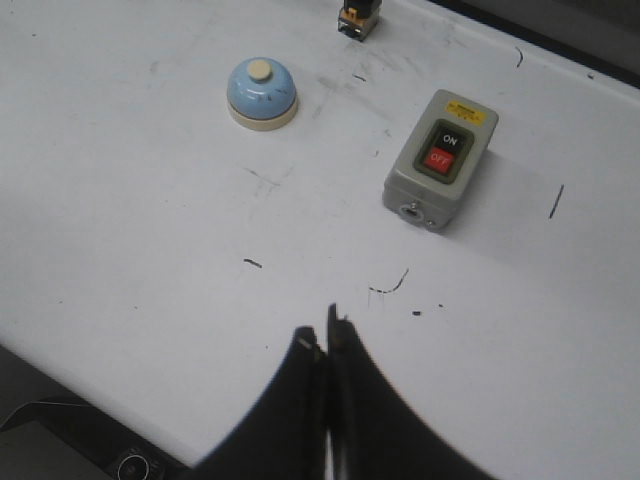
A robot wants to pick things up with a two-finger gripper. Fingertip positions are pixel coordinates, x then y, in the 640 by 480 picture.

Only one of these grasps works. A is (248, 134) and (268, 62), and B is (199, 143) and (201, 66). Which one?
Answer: A

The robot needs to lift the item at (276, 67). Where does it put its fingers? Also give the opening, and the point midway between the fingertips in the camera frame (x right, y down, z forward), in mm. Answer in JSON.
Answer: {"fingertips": [[215, 100], [307, 97]], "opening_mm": 80, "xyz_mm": [-48, -114, 434]}

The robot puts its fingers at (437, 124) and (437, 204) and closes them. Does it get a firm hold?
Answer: No

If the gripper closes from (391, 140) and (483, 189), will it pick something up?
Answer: Yes

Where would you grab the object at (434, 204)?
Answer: [[394, 142], [482, 183]]

